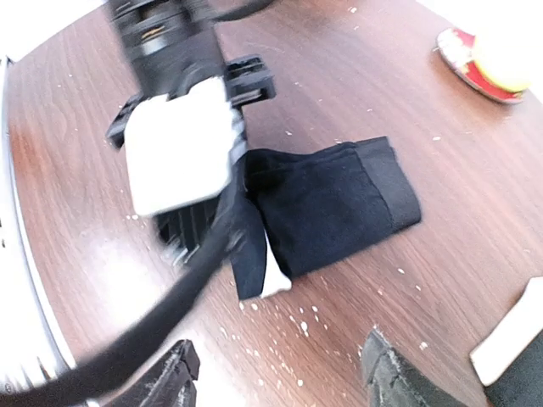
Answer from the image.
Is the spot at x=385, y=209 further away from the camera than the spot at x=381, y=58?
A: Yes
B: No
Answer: B
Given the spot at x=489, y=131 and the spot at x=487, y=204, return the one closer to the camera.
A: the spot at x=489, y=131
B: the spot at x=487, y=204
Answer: B
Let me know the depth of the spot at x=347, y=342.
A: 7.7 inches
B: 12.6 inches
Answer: A
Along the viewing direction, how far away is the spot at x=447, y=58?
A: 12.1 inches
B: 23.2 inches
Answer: A
